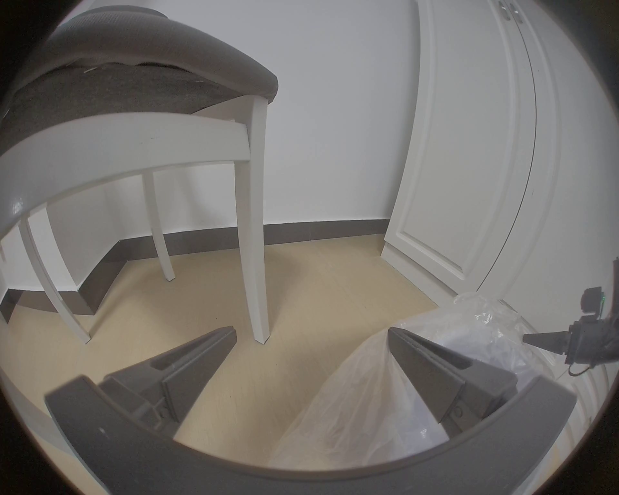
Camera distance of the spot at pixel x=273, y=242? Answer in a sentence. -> The distance from the camera to the spot at pixel x=273, y=242 is 69.9 cm.
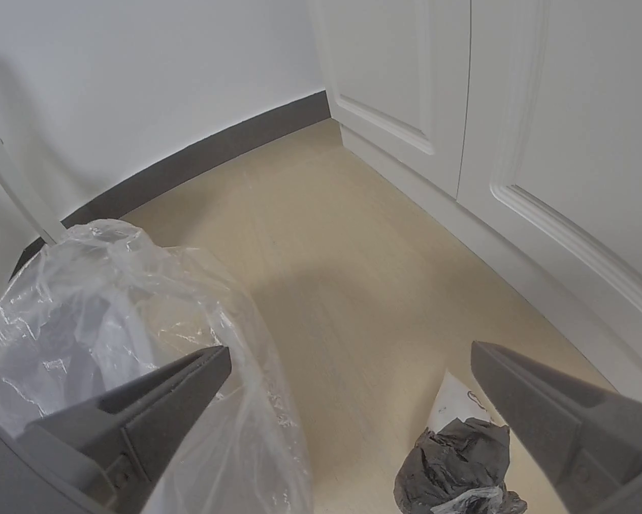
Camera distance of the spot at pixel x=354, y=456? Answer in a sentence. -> The distance from the camera to the spot at pixel x=354, y=456 is 25.6 cm.
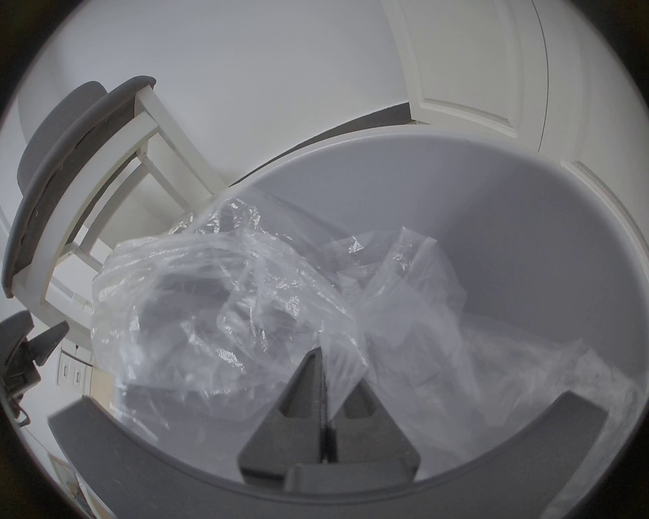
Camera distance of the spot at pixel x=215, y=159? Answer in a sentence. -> The distance from the camera to the spot at pixel x=215, y=159 is 54.0 cm.
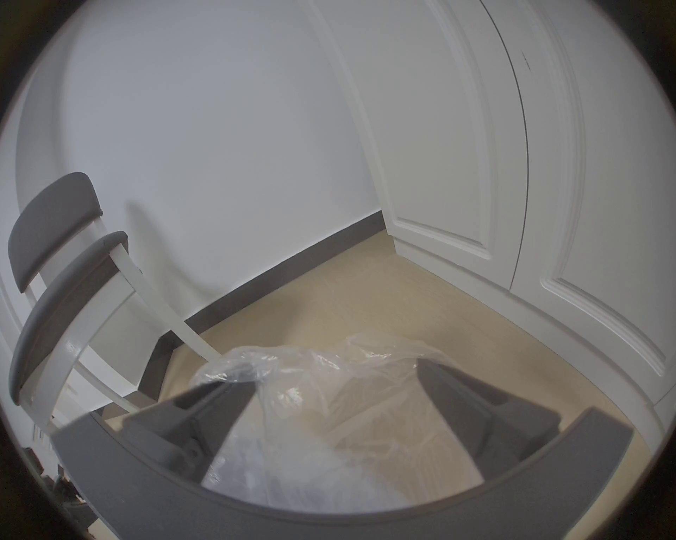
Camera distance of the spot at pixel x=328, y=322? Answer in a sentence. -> The distance from the camera to the spot at pixel x=328, y=322 is 49.3 cm.
